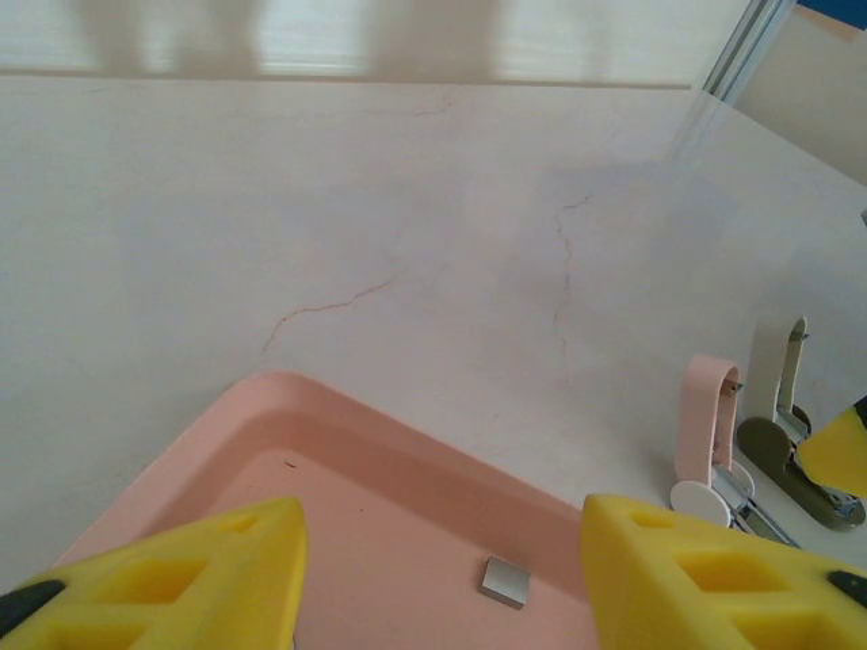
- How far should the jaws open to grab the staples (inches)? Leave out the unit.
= 0.7
